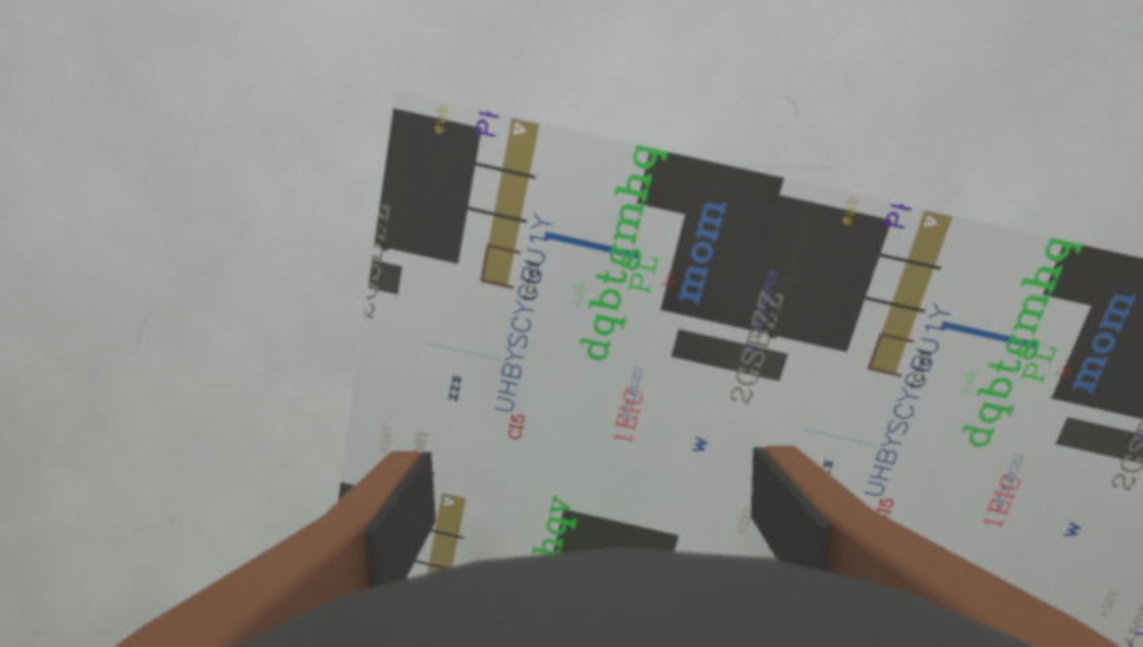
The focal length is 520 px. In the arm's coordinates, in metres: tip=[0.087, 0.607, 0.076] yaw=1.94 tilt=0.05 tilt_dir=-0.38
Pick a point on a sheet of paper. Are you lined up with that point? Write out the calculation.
Sheet of paper: at (728, 332)
Where the gripper would land: (593, 417)
Error right in the image: about 0.040 m
Error up in the image: about 0.026 m
Image right, in the arm's axes = (cos(yaw), sin(yaw)) = (cos(1.94), sin(1.94)) = (-0.361, 0.933)
Image up, in the arm's axes = (-sin(yaw), cos(yaw)) = (-0.933, -0.361)
Move = error right * image right + error up * image up = 0.040 * (-0.361, 0.933) + 0.026 * (-0.933, -0.361) = (-0.039, 0.028) m
New position = tip + move = (0.087, 0.607) + (-0.039, 0.028) = (0.048, 0.635) m
Length of the move = sqrt((-0.039)^2 + 0.028^2) = 0.048 m
Lined up (within 0.02 m)? 0.048 >= 0.02, so no
